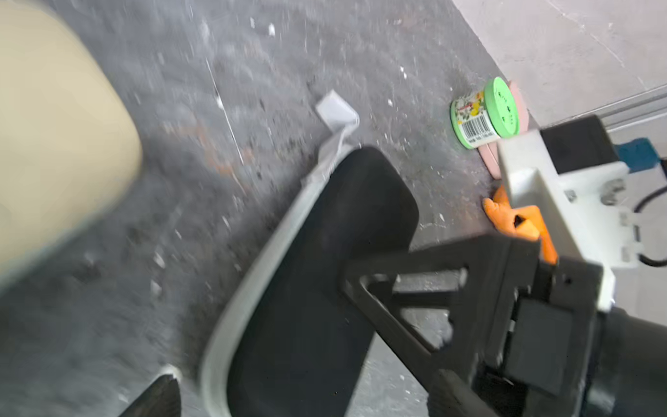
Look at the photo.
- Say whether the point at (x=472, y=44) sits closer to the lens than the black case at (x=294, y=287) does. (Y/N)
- N.
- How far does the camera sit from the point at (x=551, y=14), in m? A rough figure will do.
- 0.54 metres.
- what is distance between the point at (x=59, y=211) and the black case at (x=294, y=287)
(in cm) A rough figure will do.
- 10 centimetres.
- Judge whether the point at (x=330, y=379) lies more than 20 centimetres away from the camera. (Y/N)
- N.
